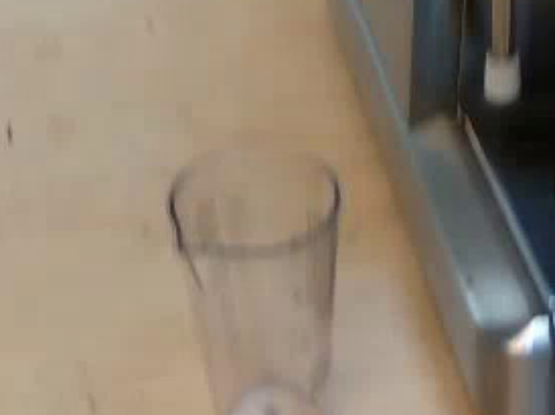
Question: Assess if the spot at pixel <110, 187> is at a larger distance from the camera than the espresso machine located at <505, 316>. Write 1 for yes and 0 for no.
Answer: 1

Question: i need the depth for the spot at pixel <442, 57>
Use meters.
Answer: The camera is 0.473 m from the spot at pixel <442, 57>.

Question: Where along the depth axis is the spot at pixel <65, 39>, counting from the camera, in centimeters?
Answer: Depth: 64.1 cm.

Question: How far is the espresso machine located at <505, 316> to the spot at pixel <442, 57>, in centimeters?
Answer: Just about 11.4 cm.

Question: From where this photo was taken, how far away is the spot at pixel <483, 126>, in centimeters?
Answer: Estimated at 48.0 cm.

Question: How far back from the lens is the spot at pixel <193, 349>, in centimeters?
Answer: Roughly 47.3 cm from the viewpoint.

